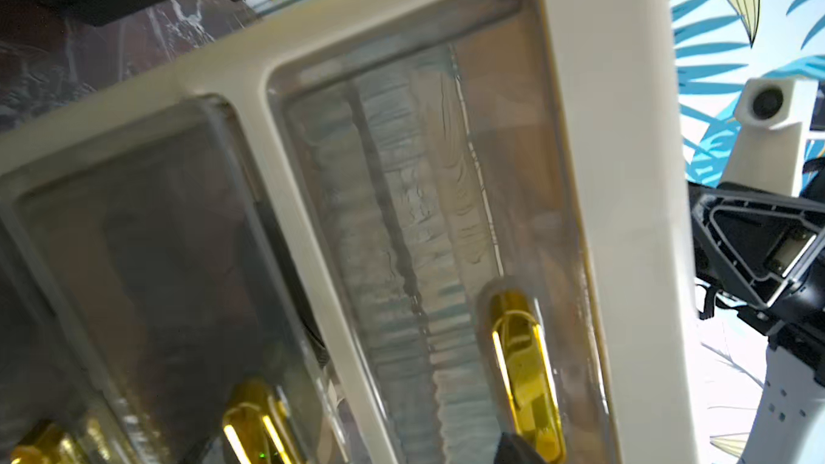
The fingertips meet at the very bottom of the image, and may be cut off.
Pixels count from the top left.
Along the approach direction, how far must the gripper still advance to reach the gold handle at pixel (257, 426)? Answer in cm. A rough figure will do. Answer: 1 centimetre
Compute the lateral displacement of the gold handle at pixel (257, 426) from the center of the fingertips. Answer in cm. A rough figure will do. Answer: left 3 centimetres
